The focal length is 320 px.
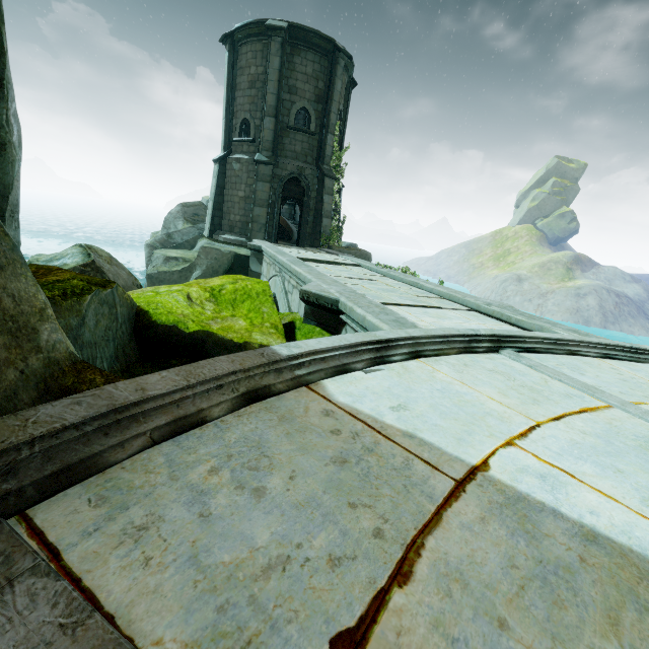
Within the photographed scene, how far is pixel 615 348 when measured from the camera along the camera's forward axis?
4805 millimetres

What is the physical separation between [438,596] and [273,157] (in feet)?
58.7

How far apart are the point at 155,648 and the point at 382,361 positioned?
2569 millimetres

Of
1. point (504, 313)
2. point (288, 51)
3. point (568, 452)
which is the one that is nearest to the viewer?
point (568, 452)

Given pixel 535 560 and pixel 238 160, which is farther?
pixel 238 160

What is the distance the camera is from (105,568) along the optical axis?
3.61 feet

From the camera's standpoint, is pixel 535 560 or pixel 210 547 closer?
pixel 210 547

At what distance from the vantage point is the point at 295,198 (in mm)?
17375

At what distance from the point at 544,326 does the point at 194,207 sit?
2152 centimetres

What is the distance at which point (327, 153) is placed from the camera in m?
17.2

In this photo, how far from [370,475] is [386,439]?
36 cm

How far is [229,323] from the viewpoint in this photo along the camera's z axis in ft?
16.9

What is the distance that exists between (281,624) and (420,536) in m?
0.67

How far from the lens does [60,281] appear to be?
10.5ft

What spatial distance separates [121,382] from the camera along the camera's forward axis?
187 centimetres

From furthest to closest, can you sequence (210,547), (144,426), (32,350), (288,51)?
(288,51) > (32,350) > (144,426) > (210,547)

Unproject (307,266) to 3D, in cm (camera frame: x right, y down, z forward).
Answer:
(-46, -160, 888)

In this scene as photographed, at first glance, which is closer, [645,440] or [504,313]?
[645,440]

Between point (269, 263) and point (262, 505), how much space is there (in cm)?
1155

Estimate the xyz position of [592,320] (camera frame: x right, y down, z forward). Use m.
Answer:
(30.56, -0.40, 36.97)

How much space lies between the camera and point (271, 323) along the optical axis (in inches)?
217

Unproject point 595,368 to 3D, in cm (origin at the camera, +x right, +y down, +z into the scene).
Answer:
(346, 56, 414)

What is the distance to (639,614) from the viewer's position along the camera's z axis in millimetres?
1216
